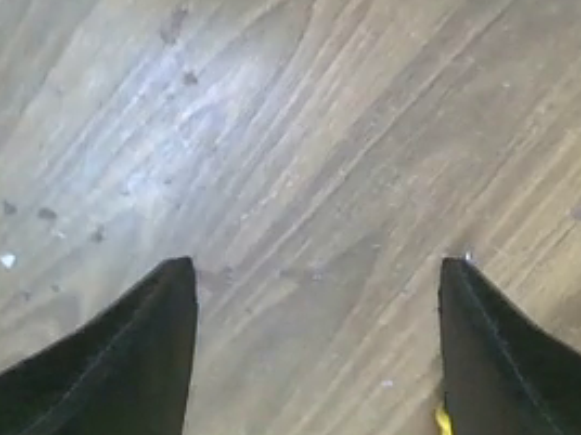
Prompt: Depth reading at the spot at 551,260? Use meters.
Response: About 0.28 meters

Prompt: Can you see whether the spot at 540,202 or the spot at 170,327 is farther from the camera?
Response: The spot at 540,202

Prompt: What distance is there between the spot at 70,59 and the spot at 170,327? Use meters.
Response: About 0.14 meters

Prompt: Between the spot at 285,358 and the spot at 70,59, which is nearer the lens?
Response: The spot at 70,59

Prompt: Give me the range from the camera to the spot at 406,371. Use meters.
Response: About 0.30 meters

Prompt: Along the viewing direction, how far away is the spot at 209,236? Use meters.
Response: About 0.27 meters

